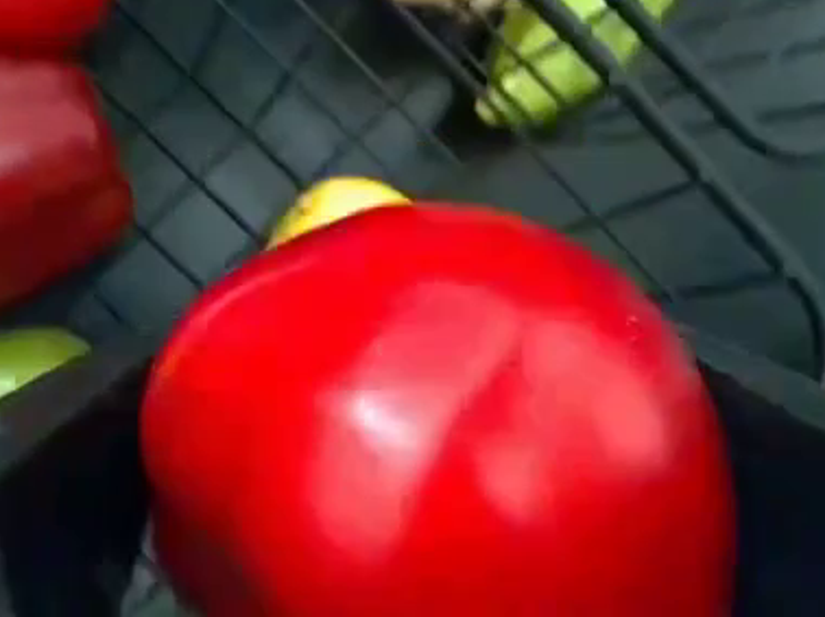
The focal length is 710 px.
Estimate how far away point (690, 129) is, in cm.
30.1
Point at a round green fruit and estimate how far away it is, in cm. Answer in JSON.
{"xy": [14, 356], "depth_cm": 18.3}
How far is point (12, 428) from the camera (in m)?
0.069
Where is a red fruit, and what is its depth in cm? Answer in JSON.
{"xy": [437, 450], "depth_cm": 6.2}
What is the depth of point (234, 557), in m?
0.067
